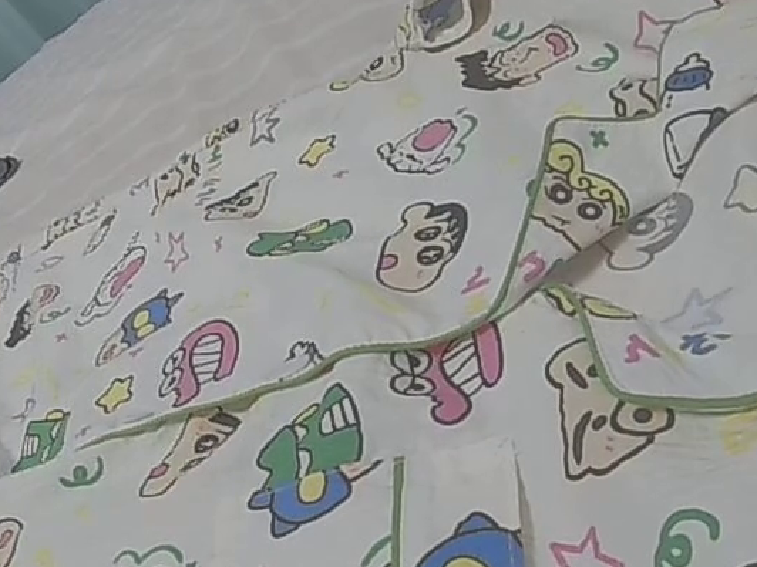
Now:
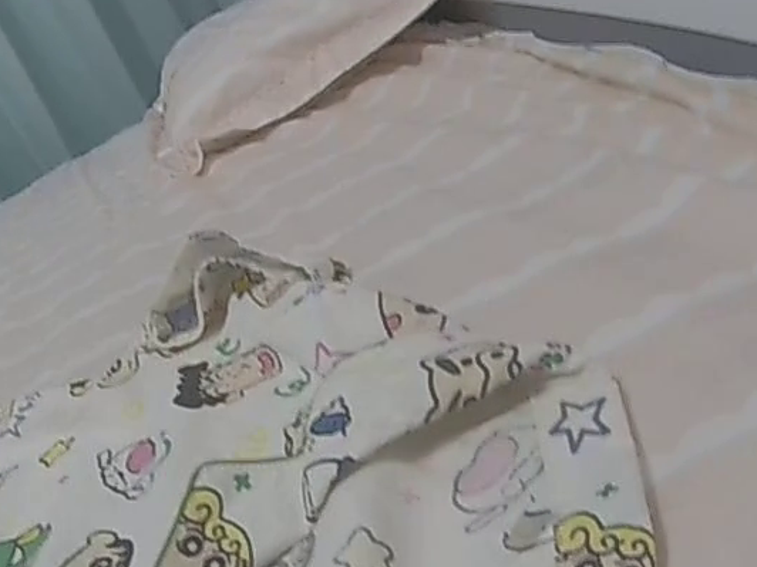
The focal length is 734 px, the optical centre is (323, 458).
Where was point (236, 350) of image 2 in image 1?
[520, 33]
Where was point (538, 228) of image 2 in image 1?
out of view
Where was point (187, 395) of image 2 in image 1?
[476, 79]
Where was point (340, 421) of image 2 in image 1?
[701, 75]
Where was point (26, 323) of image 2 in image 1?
[215, 68]
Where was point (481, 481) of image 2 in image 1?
out of view
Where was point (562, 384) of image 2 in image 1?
out of view
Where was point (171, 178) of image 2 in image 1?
out of view
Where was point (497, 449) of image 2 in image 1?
out of view
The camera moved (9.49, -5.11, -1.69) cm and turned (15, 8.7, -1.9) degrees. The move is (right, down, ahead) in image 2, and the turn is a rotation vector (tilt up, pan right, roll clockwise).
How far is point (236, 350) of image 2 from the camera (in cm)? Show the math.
Match in image 1: (520, 33)
Lens distortion: too large to triangulate
Estimated depth ≈ 39.7 cm
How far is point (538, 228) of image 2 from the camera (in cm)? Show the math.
Match in image 1: out of view, so can't triangulate
Estimated depth ≈ 38.4 cm
